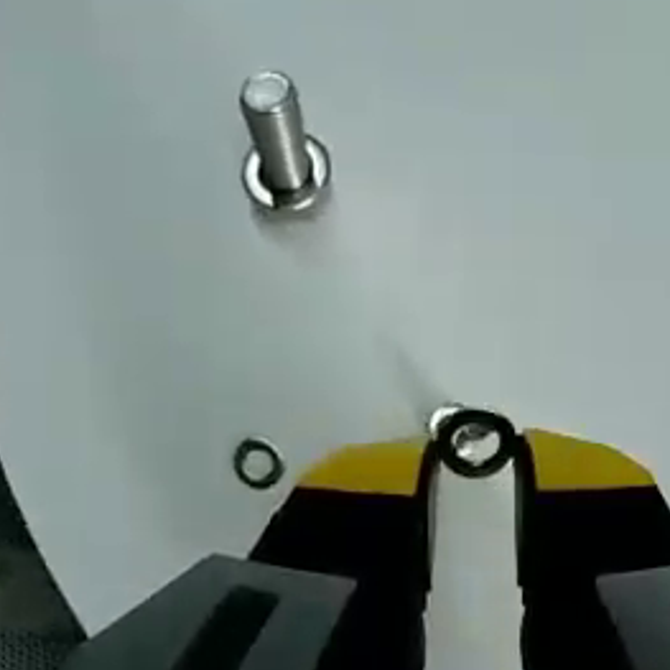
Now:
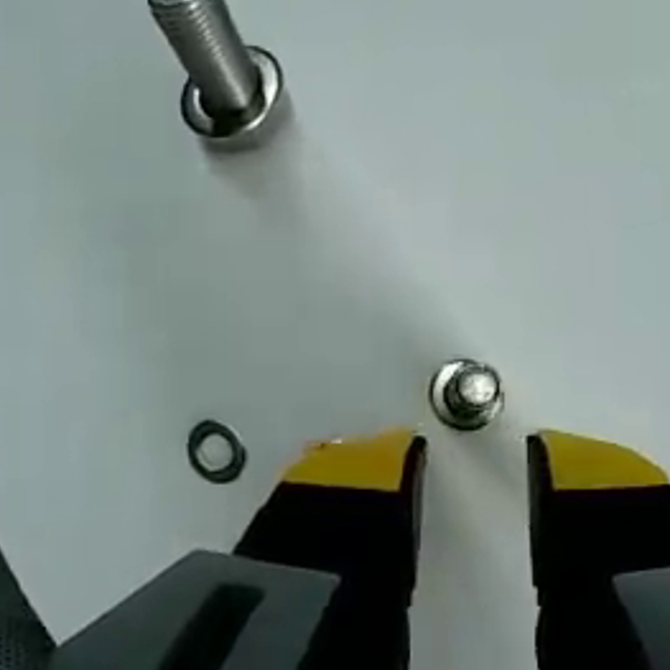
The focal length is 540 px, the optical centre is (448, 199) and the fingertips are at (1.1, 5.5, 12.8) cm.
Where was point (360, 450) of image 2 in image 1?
[378, 456]
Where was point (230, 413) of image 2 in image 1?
[269, 433]
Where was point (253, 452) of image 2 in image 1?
[289, 464]
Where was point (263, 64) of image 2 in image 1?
[315, 152]
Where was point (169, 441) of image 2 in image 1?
[214, 454]
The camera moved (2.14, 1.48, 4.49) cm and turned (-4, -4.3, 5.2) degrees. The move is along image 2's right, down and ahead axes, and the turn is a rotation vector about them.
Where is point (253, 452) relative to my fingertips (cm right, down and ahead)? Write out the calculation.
Match in image 1: (289, 464)
Lens distortion: large, but it has little effect on this depth
Corrected for the turn = (289, 464) rotated by (4, 4.3, -5.2) degrees = (358, 425)
Disparity in x = 358 - 253 = 105 px
Pixels from centre = 358 - 448 = -90 px
Depth = (focal length * move right - pixels from centre * move ahead) / disparity = (540 * 2.14 - (-90) * 4.49) / 105 = (1155.6 - (-404.1)) / 105 = 1559.7 / 105 = 14.9 cm
Right of the camera ≈ -6.2 cm
Down from the camera ≈ 8.0 cm
From the fingertips = (right, down, depth) - fingertips = (-6.2, 8.0, 14.9) - (1.1, 5.5, 12.8) = (-7.3, 2.5, 2.1) cm
Between the fingers? no
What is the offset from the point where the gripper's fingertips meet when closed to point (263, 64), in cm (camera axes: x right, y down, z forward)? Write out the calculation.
Match in image 1: (315, 152)
Lens distortion: too large to triangulate
Estimated depth ≈ 17.0 cm
Right of the camera ≈ -6.2 cm
Down from the camera ≈ -4.5 cm
From the fingertips = (right, down, depth) - fingertips = (-6.2, -4.5, 17.0) - (1.1, 5.5, 12.8) = (-7.3, -10.0, 4.2) cm
Between the fingers? no
